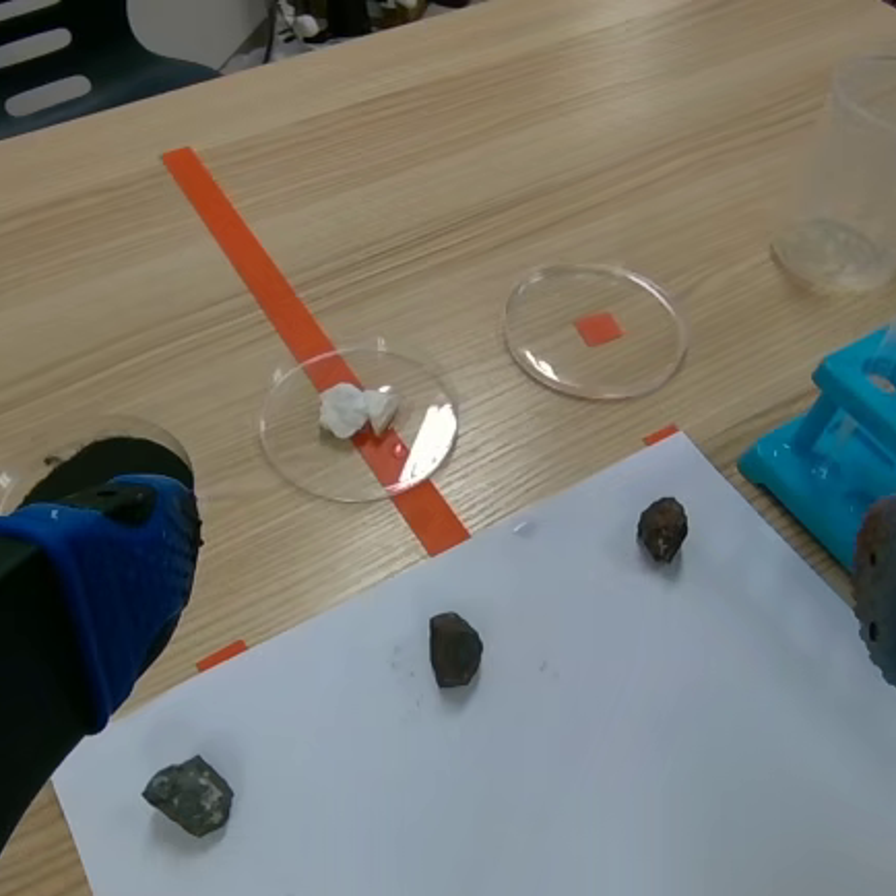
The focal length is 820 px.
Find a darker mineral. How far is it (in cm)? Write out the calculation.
Position in the image: (186, 793)
Endpoints: (164, 770), (225, 823)
Span in the image = sqrt((225 - 164)^2 + (823 - 770)^2) = 81 px
True span ≈ 2.7 cm
Depth = focal length * true span / span in the image = 820 * 2.7 / 81 = 27.3 cm
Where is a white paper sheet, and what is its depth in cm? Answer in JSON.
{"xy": [678, 793], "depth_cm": 28.2}
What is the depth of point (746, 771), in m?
0.286
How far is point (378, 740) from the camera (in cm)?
29.1
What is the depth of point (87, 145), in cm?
48.0
